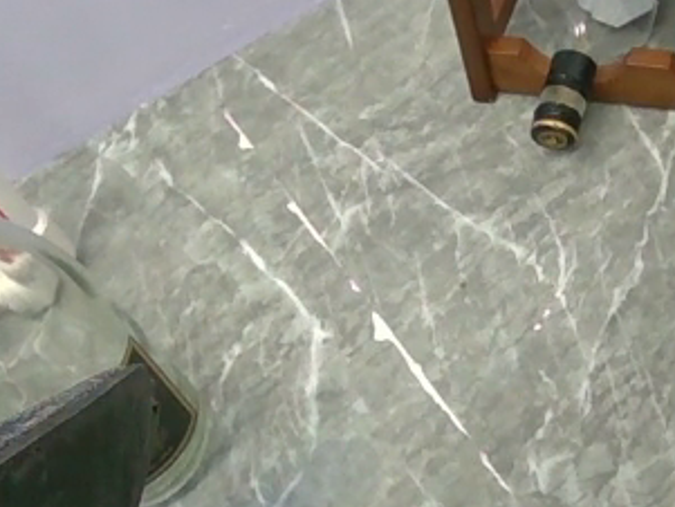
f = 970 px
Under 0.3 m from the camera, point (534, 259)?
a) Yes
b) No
b

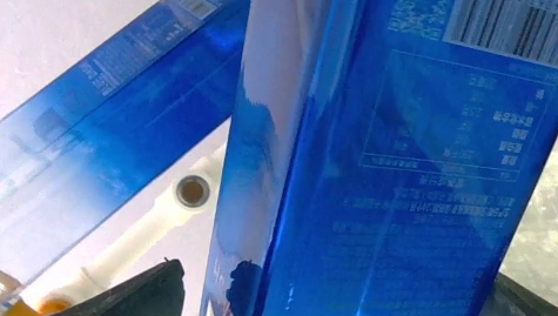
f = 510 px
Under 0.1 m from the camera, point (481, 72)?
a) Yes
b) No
a

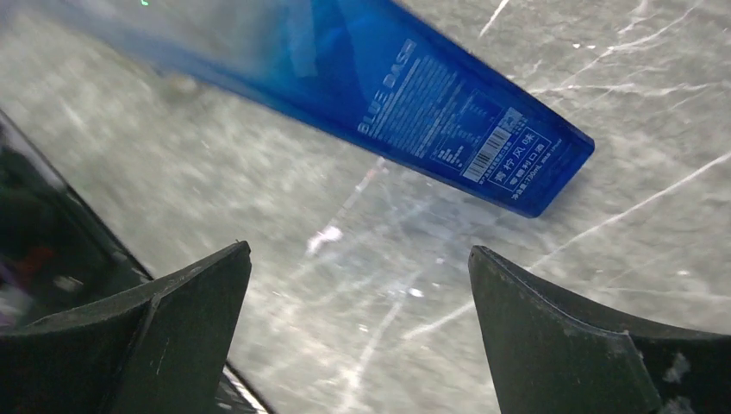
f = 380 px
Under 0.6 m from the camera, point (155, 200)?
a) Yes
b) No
a

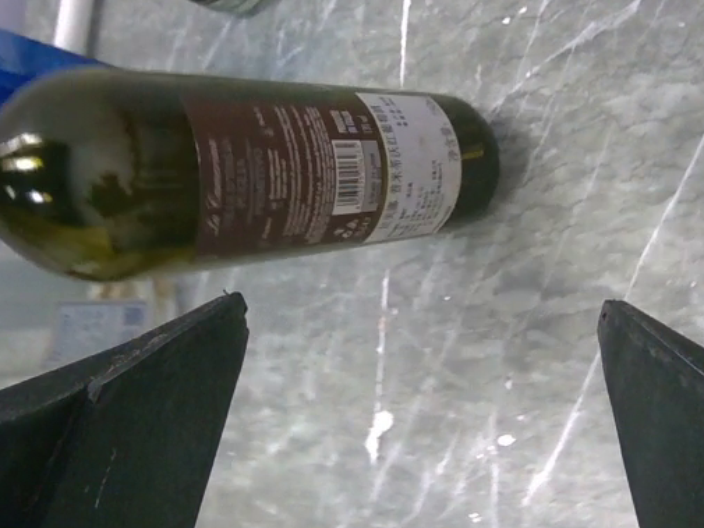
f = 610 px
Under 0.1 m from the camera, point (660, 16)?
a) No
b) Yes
a

